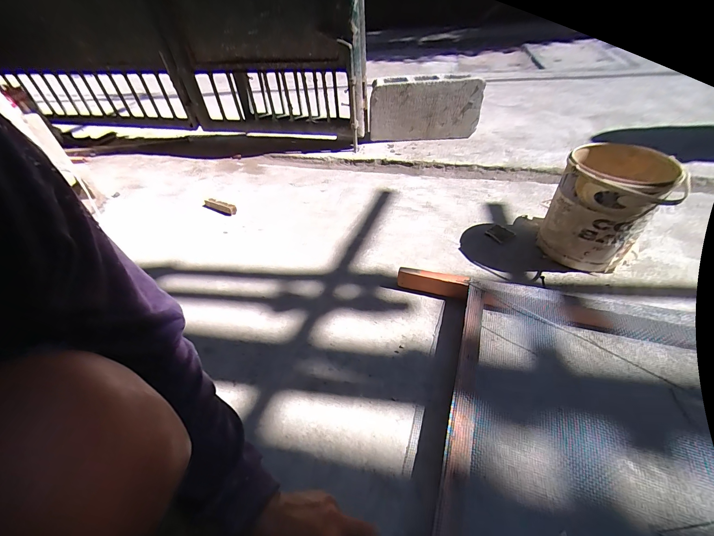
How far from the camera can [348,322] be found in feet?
1.94

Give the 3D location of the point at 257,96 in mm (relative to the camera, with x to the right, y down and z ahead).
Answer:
(-429, -743, 1320)

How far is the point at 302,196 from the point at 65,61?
45.81 inches

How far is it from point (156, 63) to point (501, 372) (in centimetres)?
145.8

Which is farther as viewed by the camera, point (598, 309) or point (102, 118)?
point (102, 118)

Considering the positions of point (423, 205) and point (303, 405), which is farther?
point (423, 205)

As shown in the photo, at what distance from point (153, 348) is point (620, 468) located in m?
0.57

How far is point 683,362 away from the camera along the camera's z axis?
481 mm

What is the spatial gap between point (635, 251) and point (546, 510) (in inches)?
21.37

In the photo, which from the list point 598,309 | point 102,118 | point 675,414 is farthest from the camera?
point 102,118

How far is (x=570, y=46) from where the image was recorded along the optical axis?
71.96 inches

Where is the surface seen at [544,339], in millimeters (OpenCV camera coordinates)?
(314, 120, 511)

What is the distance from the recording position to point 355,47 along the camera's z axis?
91.2 centimetres

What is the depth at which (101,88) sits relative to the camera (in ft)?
4.24

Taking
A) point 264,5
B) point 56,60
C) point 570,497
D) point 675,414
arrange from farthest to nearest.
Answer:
point 56,60
point 264,5
point 675,414
point 570,497

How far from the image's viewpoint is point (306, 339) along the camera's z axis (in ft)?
1.88

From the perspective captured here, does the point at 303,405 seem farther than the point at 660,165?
No

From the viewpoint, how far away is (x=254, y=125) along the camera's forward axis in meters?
1.20

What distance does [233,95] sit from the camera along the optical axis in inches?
47.24

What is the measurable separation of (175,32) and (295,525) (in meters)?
1.36

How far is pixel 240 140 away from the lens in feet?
4.18

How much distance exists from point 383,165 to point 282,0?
538 mm

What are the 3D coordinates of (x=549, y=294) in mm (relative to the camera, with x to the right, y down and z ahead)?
(336, 47, 533)
